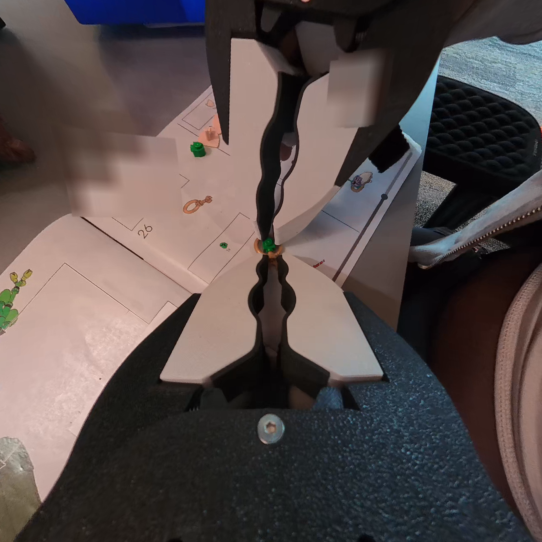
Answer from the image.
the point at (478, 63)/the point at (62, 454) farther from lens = the point at (478, 63)
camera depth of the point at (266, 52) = 9.3 cm
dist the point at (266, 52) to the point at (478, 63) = 191.5 cm
